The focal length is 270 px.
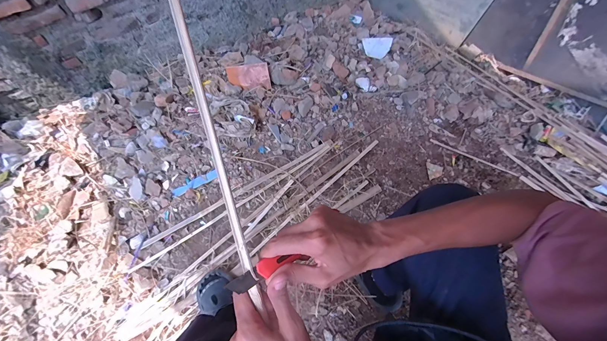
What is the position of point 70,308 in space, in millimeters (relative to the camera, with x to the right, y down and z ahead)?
(-773, 456, 882)

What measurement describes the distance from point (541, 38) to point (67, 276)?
6.632 ft

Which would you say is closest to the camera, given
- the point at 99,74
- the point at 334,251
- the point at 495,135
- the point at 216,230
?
the point at 334,251

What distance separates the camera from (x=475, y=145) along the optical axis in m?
1.120

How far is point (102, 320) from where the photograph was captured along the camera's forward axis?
86.3 cm

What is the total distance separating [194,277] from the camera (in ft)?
2.915

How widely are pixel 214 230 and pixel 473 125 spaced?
1.157 meters

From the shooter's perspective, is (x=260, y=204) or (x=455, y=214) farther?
(x=260, y=204)

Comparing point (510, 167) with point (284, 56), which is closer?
point (510, 167)

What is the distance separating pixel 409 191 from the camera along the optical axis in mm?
1031

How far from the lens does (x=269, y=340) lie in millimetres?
272

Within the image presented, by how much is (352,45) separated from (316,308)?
1286mm

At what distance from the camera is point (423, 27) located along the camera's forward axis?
1490mm

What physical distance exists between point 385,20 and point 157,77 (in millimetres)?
1274

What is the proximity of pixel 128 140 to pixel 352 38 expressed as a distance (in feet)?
4.028

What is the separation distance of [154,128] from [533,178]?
5.077 feet

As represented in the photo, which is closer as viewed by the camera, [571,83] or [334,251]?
[334,251]

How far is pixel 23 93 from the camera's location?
1204 millimetres

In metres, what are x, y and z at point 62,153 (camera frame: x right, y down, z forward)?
(-1.030, -0.072, 1.136)

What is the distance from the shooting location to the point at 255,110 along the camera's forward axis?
117.4 cm

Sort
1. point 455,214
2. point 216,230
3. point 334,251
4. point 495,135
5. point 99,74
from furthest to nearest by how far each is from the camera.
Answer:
1. point 99,74
2. point 495,135
3. point 216,230
4. point 455,214
5. point 334,251

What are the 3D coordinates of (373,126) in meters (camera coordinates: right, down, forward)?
(0.315, -0.195, 1.189)

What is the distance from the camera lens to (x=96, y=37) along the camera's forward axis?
46.75 inches
